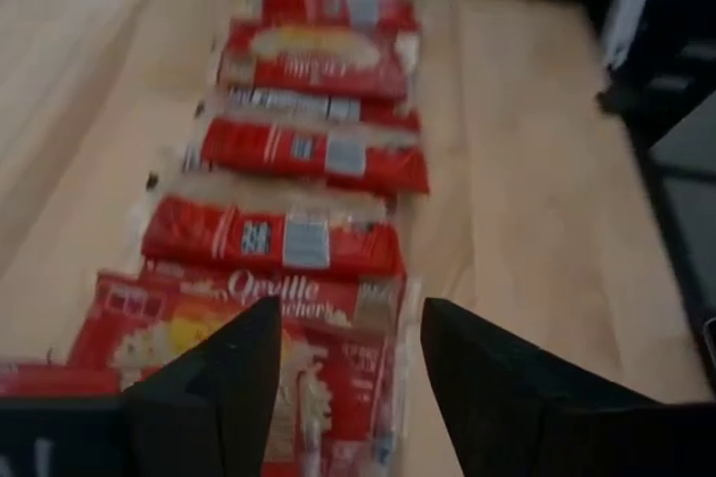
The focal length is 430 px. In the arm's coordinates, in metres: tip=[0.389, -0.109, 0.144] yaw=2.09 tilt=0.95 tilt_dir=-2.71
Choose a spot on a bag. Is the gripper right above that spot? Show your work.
Bag: at (192, 318)
Going straight down, the gripper lands at: (306, 425)
Error right in the image ≈ -0.064 m
Error up in the image ≈ 0.051 m
Image right, in the arm's axes = (cos(yaw), sin(yaw)) = (cos(2.09), sin(2.09)) = (-0.496, 0.868)
Image up, in the arm's axes = (-sin(yaw), cos(yaw)) = (-0.868, -0.496)
Move = error right × image right + error up × image up = -0.064 × (-0.496, 0.868) + 0.051 × (-0.868, -0.496) = (-0.013, -0.081) m
Goal = tip + move = (0.389, -0.109) + (-0.013, -0.081) = (0.376, -0.190) m
Distance to move = √((-0.013)² + (-0.081)²) = 0.082 m
Lined up (within 0.02 m)? 0.082 ≥ 0.02, so no
